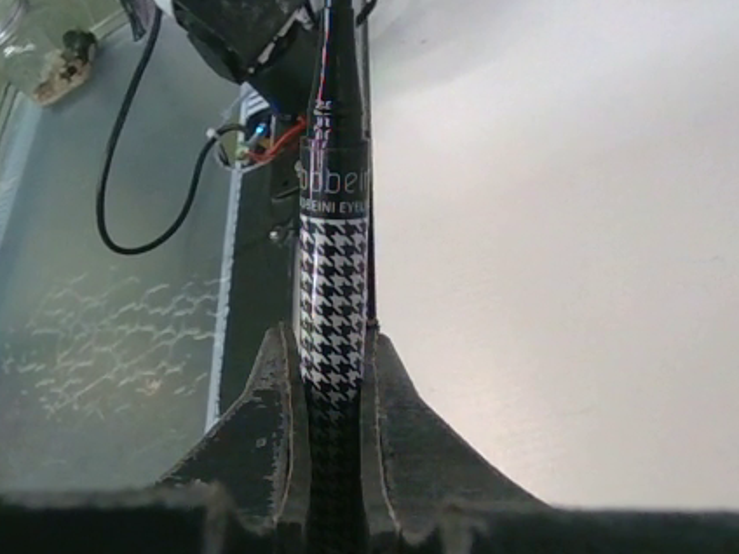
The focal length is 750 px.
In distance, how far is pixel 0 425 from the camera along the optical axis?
641 millimetres

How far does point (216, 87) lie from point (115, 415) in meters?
0.326

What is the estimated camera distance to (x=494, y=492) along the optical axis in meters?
0.076

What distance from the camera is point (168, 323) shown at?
584 mm

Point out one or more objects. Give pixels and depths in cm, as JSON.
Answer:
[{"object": "black-and-white houndstooth pen", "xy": [335, 253], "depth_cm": 10.1}]

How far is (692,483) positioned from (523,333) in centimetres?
11.6

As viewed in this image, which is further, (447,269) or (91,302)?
(91,302)

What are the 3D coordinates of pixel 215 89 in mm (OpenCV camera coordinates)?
(-148, -179, 711)

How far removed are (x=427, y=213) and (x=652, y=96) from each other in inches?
6.04

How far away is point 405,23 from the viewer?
61.1cm

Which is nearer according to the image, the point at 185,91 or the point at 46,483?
the point at 46,483

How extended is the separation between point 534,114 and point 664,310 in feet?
0.551

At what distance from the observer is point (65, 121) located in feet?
2.820

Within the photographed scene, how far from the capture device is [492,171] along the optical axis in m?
0.486

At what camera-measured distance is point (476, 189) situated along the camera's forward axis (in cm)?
48.6

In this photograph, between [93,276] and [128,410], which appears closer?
[128,410]

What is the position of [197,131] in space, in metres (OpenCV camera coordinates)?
(-0.161, -0.136, 0.695)

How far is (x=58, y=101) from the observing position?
0.896 metres
